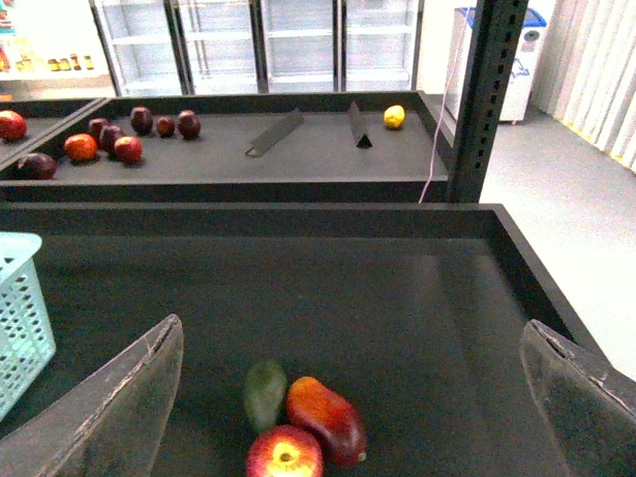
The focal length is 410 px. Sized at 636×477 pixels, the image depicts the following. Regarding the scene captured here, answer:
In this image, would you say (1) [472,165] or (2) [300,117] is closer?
(1) [472,165]

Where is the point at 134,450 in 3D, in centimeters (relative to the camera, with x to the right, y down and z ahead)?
(-3.5, 4.1, 7.8)

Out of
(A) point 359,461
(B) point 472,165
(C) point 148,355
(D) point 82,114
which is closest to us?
(C) point 148,355

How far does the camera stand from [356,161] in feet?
3.882

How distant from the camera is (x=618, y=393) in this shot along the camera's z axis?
7.3 cm

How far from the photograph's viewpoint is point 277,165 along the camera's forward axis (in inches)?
46.75

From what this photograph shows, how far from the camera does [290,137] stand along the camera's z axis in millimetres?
1379

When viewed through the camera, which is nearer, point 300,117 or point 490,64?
point 490,64

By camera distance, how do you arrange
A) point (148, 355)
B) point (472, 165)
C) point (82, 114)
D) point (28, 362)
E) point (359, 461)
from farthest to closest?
point (82, 114) > point (472, 165) > point (28, 362) > point (359, 461) > point (148, 355)

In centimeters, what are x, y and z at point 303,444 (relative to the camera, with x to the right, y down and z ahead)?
(-1.5, 21.3, 42.2)

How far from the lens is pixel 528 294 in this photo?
2.175ft

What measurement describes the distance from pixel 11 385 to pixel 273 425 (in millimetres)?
341

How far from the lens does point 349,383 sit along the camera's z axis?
1.820 feet

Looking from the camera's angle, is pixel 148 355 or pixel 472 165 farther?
pixel 472 165

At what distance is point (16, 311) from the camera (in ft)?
1.667

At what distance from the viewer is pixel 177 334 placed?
0.098 meters

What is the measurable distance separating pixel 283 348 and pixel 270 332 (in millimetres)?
42

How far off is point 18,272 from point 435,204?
705mm

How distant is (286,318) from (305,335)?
0.051m

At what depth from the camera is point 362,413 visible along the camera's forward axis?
1.690 ft

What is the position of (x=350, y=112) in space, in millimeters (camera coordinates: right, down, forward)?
(118, -466, 1522)

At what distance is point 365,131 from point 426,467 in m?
1.024

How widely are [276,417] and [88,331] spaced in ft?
1.158
